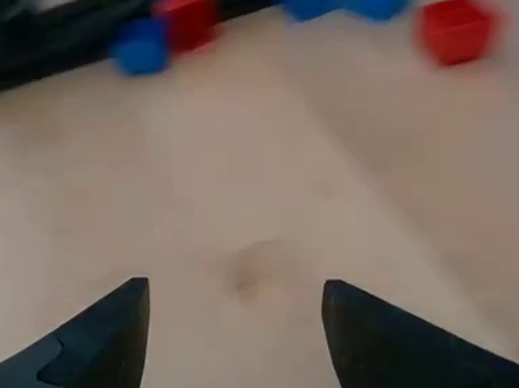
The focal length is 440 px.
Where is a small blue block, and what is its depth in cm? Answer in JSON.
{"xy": [138, 51], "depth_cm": 28.3}
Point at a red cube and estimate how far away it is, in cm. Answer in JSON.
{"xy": [457, 21], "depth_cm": 23.4}
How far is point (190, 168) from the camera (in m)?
0.229
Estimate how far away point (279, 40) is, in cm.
29.3
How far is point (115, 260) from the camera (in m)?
0.199
